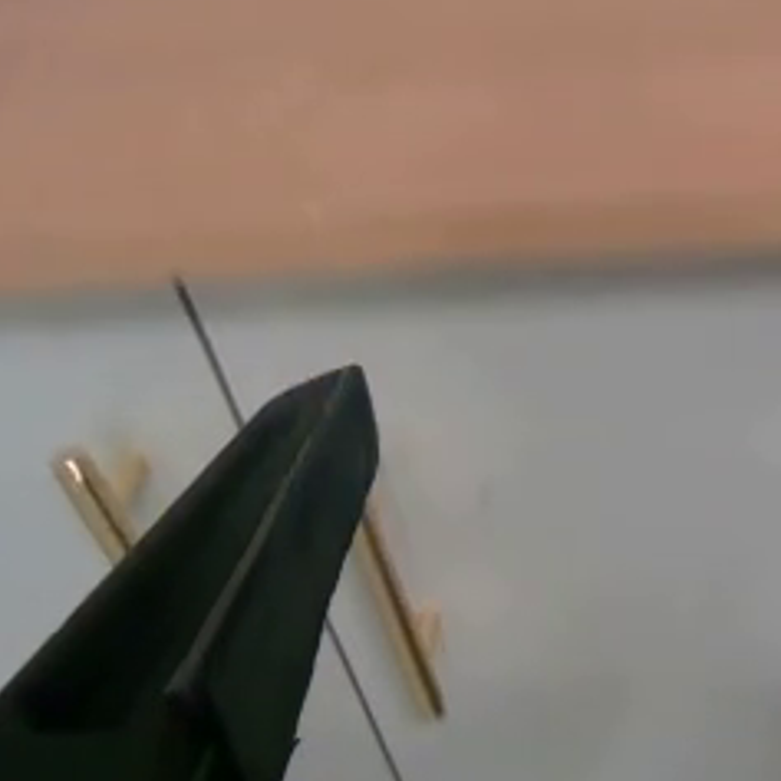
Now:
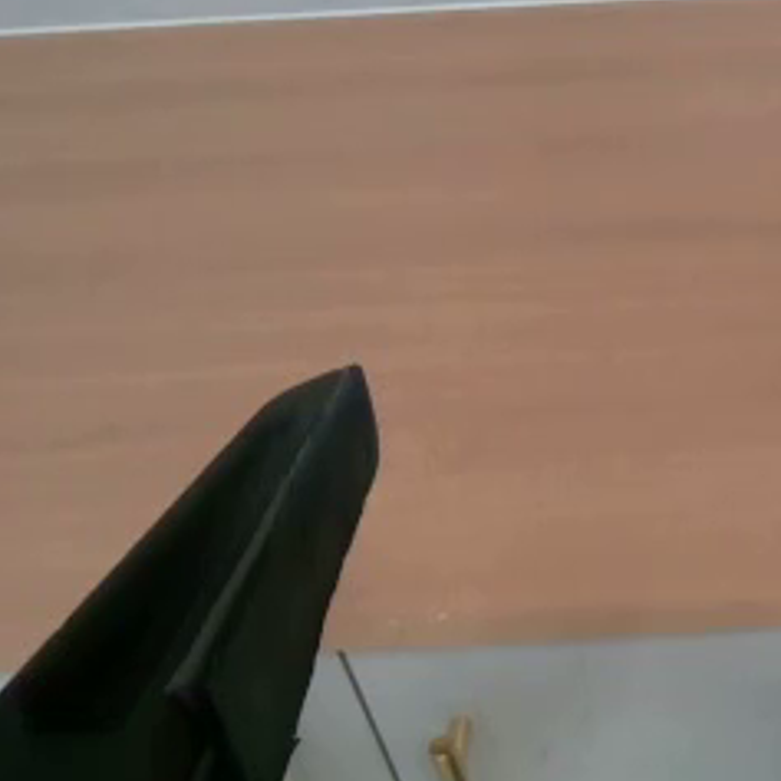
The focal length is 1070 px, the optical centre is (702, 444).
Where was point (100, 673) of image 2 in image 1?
on the gripper
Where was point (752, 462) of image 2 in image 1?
[762, 89]
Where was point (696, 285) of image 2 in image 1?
out of view
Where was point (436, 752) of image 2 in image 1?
hidden
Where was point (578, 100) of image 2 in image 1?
out of view
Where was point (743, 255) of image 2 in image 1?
out of view
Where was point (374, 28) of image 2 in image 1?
out of view
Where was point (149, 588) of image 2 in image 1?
on the gripper
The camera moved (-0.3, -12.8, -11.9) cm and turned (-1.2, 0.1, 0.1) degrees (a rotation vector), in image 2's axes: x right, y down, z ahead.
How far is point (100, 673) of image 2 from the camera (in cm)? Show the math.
In image 1: it moves with the camera, so can't triangulate
Estimated depth ≈ 8.2 cm
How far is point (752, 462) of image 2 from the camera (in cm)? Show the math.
In image 1: (762, 89)
Lens distortion: small
Corrected for the turn = (762, 89) rotated by (1.2, -0.1, -0.1) degrees = (760, 64)
Shift in y = 64 − 462 = -398 px
Pixels from centre = 64 − 444 = -380 px
Depth = (focal length × move down − pixels from centre × move ahead) / shift = (1070 × (-12.8) − (-380) × (-11.9)) / (-398) = (-13696 − 4522) / (-398) = -18218 / (-398) = 45.8 cm
